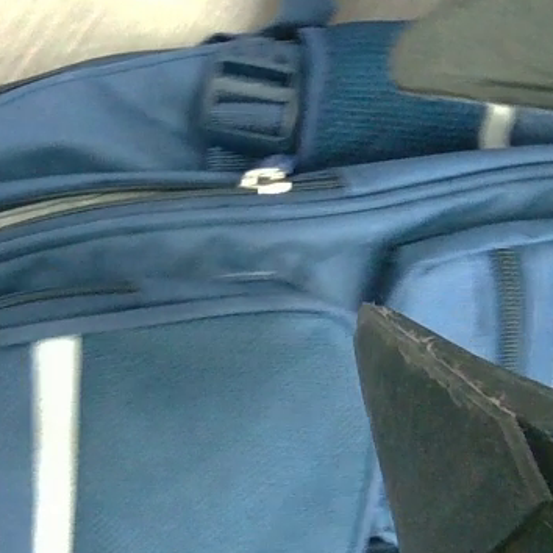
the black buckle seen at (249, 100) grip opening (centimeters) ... 3.3
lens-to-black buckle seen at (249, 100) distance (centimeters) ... 23.4
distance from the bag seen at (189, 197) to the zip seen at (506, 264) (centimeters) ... 10.2
